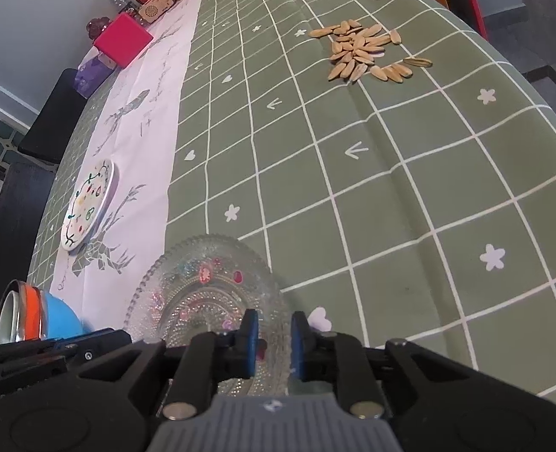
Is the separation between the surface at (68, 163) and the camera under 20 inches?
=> No.
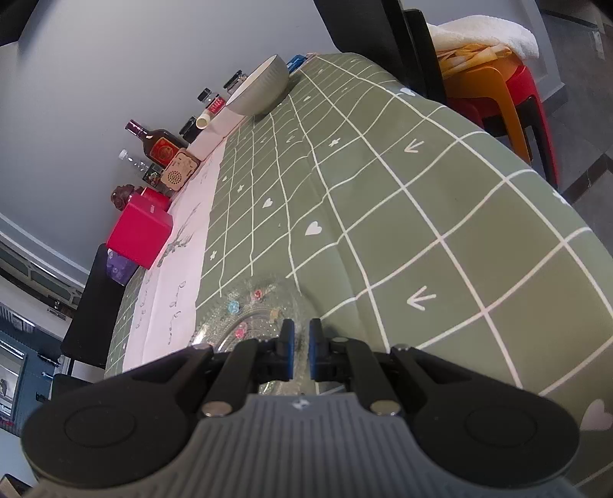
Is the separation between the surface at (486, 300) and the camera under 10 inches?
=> Yes.
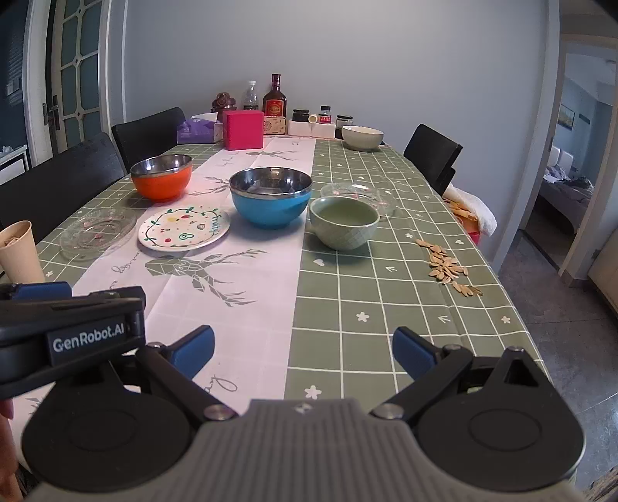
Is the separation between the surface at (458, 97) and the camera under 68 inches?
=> Yes.
